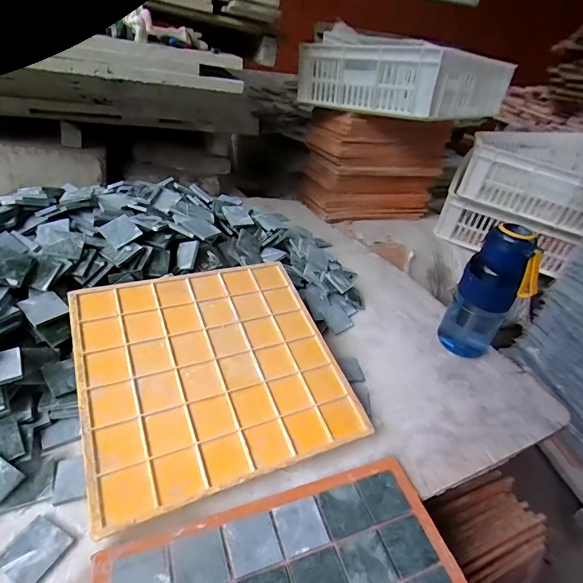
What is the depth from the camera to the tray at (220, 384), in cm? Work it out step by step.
Edge pixels: (90, 533), (372, 422)
Physical size parallel to the image plane ≈ 39.4 cm
Size in pixels = √((372 − 90)² + (533 − 422)²) = 303 px
Focal length ≈ 390 px
Depth = focal length × physical size / size in pixels = 390 × 39.4 / 303 = 50.7 cm
